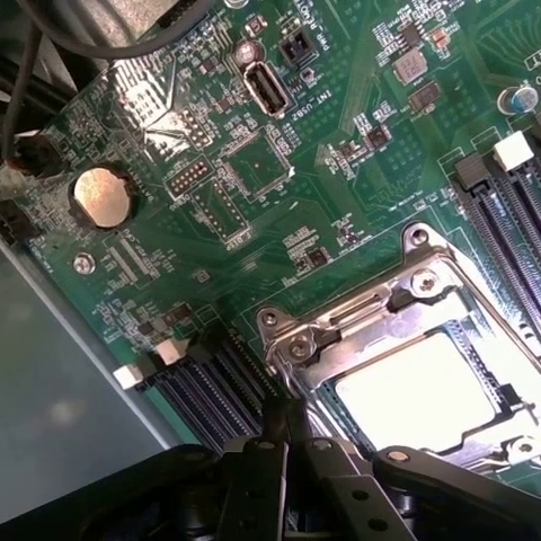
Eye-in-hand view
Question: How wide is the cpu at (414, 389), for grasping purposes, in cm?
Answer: ~4.2 cm

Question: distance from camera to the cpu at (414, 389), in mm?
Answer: ~147 mm

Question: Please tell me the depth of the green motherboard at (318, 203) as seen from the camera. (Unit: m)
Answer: ~0.139 m

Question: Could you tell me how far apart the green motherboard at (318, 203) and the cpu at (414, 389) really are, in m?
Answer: ~0.070 m

